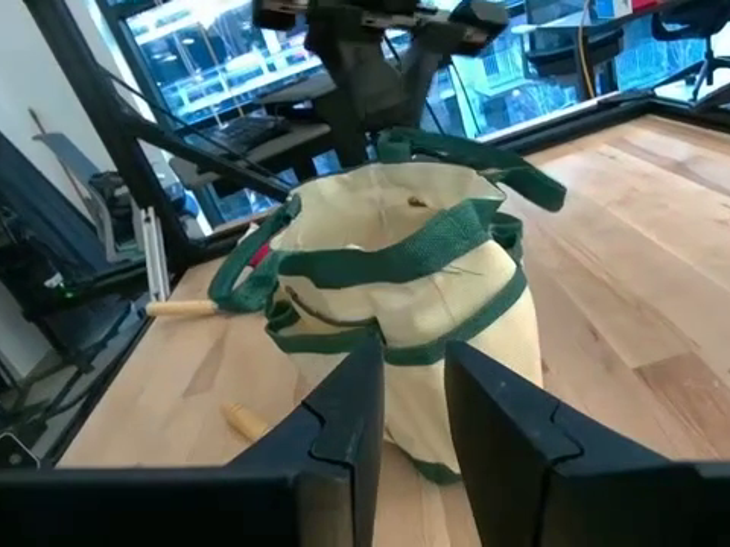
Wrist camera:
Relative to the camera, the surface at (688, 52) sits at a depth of 311 centimeters.
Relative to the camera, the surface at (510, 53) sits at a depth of 313 centimeters.
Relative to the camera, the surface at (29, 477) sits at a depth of 3 centimeters.
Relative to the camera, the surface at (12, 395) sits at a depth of 260 centimeters.
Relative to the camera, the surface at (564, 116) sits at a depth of 77 centimeters.
